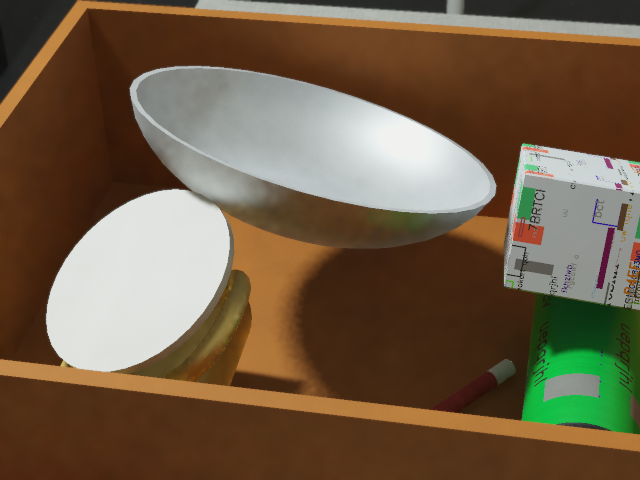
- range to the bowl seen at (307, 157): 70 cm.
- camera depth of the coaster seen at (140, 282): 58 cm.
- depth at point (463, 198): 65 cm.
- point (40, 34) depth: 246 cm.
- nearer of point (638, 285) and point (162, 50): Point (638, 285).
